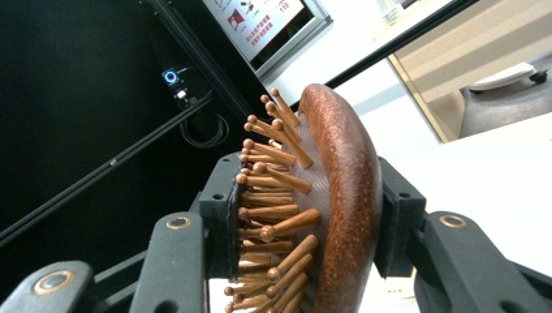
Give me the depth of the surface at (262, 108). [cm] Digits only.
159.6
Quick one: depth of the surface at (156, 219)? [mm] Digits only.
1342
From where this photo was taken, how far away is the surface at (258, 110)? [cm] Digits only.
161.1
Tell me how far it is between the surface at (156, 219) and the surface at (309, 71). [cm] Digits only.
110.1
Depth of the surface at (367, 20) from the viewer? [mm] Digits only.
1273
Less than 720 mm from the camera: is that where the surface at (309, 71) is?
no
